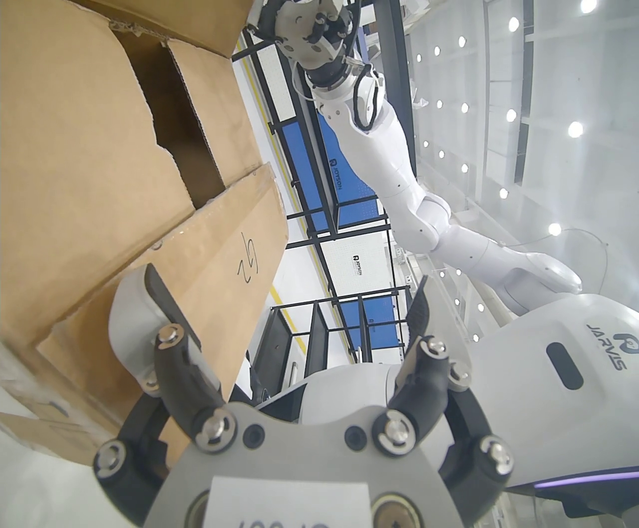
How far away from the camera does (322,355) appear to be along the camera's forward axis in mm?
1648

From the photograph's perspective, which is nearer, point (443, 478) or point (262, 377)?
point (443, 478)

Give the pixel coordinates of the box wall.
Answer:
[99,149]

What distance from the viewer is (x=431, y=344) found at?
76 mm

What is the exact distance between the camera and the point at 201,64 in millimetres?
208

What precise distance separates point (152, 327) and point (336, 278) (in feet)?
11.405

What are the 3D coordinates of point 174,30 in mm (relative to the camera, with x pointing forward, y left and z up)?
(165, 98, 179)

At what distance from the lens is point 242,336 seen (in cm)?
20.2

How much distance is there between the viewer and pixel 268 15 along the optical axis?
0.250 m

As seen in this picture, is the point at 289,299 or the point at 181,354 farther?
the point at 289,299

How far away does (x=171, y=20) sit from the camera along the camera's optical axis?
156 mm

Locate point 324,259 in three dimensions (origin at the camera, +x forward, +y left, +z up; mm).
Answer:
(3304, -260, 123)

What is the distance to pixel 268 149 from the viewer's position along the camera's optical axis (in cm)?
265.7

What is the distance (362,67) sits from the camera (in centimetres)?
29.8

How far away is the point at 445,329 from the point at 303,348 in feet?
7.804

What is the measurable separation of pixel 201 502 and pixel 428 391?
0.060m

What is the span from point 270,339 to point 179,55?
68.17 inches

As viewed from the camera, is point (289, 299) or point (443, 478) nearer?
point (443, 478)
